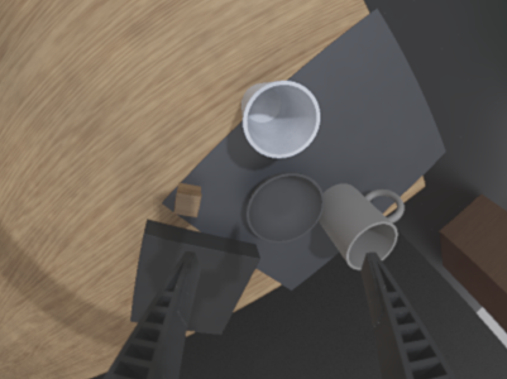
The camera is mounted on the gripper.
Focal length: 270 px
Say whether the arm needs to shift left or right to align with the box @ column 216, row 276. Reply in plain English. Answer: Left, as far as I can tell.
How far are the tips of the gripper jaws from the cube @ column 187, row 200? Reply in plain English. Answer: Estimated at 230 mm.
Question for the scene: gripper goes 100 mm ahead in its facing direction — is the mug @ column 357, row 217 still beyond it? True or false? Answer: true
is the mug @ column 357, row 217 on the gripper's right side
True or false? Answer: true
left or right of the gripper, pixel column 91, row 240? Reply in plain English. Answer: I'm going with left.
